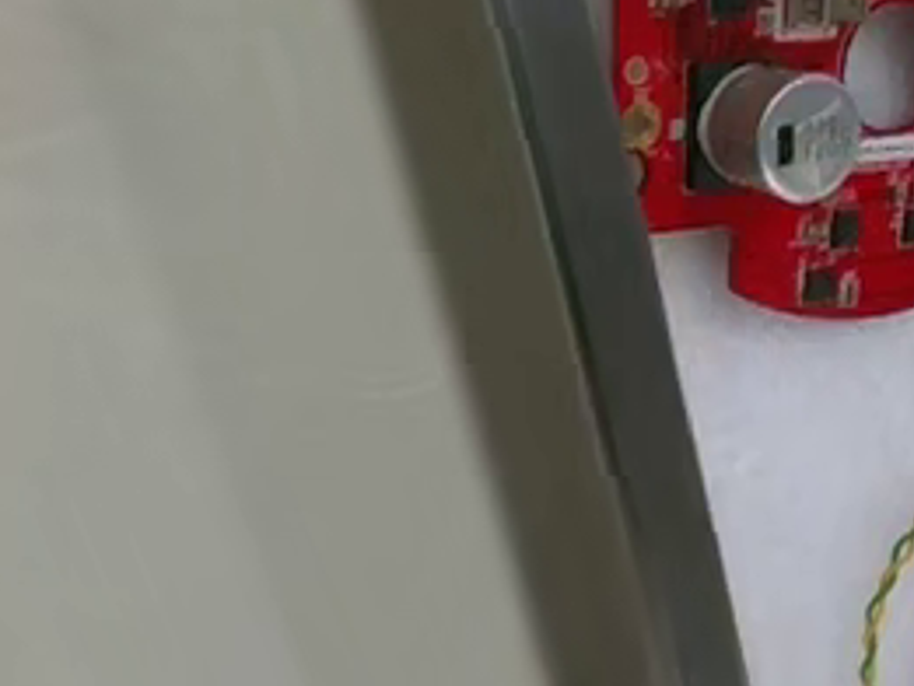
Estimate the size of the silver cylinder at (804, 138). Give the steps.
True span ≈ 2.2 cm
Edge pixels: (701, 113), (861, 153)
Span in the image = sqrt((861 - 701)^2 + (153 - 113)^2) = 165 px
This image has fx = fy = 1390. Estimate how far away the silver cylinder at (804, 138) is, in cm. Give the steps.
Distance from the camera = focal length * true span / span in the image = 1390 * 2.2 / 165 = 18.5 cm
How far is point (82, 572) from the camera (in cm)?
17.2
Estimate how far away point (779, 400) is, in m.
0.216
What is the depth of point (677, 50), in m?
0.184
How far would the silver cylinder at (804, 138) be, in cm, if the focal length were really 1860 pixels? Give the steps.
Distance from the camera = focal length * true span / span in the image = 1860 * 2.2 / 165 = 24.8 cm
